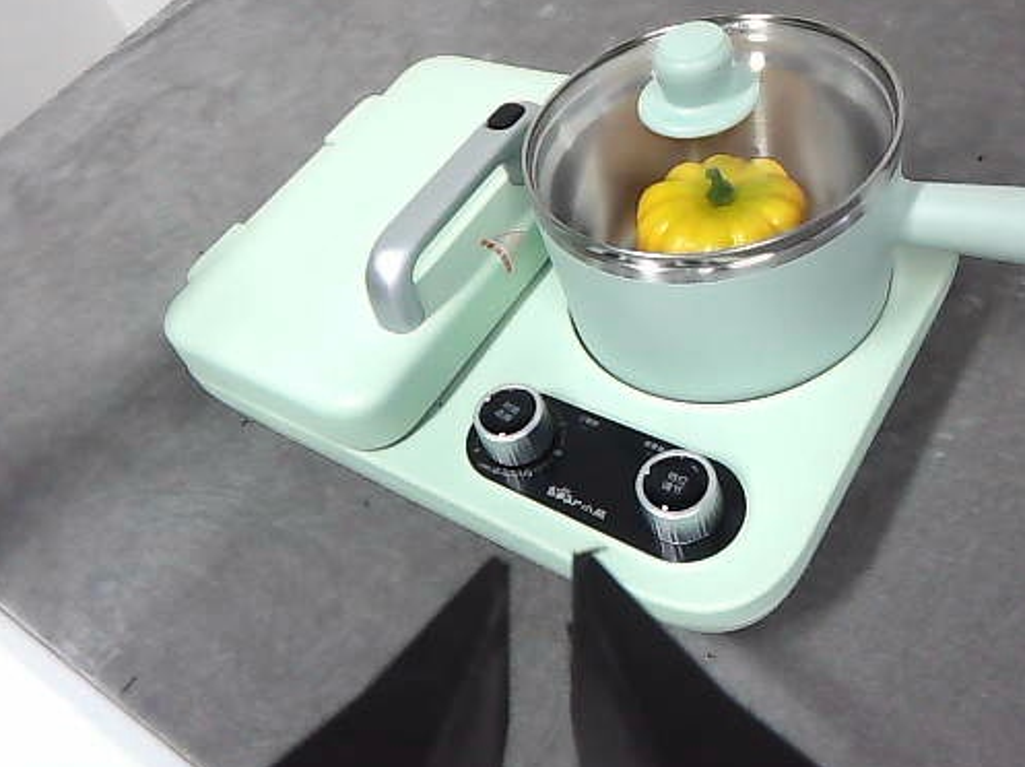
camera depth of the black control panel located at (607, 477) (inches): 15.7
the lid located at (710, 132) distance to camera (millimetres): 368
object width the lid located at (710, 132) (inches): 4.0
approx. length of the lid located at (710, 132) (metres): 0.152
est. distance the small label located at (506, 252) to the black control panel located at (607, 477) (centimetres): 13.2
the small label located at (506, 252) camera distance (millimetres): 464
